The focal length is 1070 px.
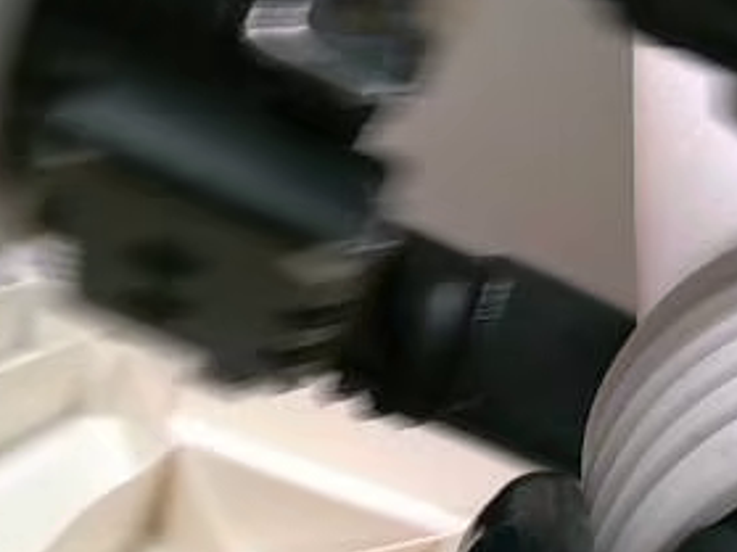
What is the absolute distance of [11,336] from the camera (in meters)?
0.471

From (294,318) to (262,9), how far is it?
0.079ft

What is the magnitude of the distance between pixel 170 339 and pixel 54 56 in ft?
0.097

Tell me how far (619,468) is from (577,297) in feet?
0.188

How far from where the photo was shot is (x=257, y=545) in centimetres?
40.8

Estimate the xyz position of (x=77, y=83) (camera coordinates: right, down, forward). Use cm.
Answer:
(-2.1, -1.4, 8.3)

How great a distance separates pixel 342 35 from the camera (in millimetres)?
89

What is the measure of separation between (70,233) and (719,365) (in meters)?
0.053

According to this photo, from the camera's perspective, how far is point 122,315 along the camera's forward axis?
0.101 m

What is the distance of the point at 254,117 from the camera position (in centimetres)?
8.6

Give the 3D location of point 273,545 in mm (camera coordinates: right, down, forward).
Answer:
(-36, 103, 407)

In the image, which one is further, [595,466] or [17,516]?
[17,516]

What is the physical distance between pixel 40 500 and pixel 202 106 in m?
0.341

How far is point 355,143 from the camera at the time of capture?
0.088 meters

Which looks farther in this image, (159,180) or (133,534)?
(133,534)

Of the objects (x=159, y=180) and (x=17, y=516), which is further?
(x=17, y=516)

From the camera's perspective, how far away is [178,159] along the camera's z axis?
3.23 inches

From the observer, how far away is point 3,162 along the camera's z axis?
88 millimetres

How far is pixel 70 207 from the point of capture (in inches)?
3.45

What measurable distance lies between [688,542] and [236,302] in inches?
1.68

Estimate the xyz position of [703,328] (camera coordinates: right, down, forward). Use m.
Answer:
(0.027, 0.004, 0.082)
